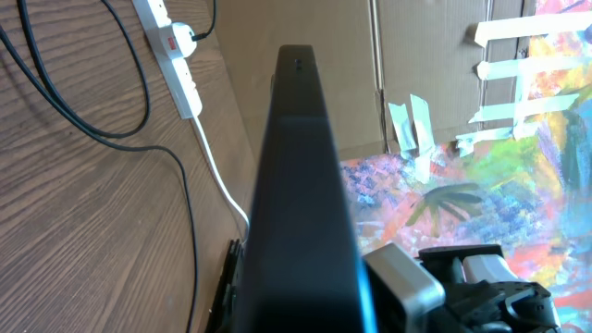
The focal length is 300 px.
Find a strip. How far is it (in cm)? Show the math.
Location: (549, 104)
Endpoints: (474, 116), (573, 101)
Apparent size = √((573 − 474)² + (116 − 101)²) = 100 px
Real size ≈ 30.9 cm
Depth = focal length × real size / apparent size = 300 × 30.9 / 100 = 92.7 cm
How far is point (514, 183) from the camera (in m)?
1.07
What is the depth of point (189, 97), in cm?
52.1
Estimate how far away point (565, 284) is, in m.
1.27
